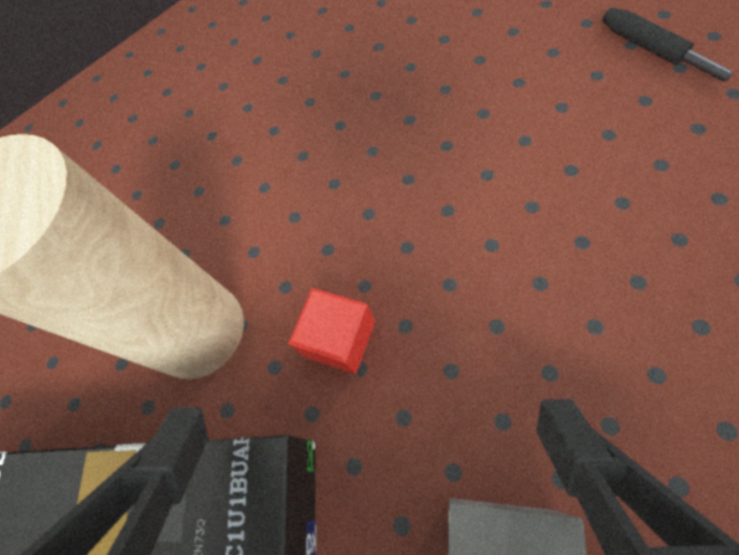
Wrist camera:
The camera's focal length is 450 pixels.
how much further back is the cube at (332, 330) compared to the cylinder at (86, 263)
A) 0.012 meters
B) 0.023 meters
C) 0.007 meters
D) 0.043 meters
D
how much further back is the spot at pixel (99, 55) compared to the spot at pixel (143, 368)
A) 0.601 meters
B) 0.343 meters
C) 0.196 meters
B
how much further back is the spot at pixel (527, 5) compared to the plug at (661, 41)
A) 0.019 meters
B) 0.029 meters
B
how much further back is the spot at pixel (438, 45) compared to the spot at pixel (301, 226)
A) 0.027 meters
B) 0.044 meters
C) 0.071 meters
A
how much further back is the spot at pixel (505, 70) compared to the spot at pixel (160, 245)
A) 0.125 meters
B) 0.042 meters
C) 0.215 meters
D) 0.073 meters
D
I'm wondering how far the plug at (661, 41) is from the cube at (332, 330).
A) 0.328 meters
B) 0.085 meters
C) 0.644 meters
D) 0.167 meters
D
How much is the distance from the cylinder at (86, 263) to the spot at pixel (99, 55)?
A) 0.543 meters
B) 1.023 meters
A
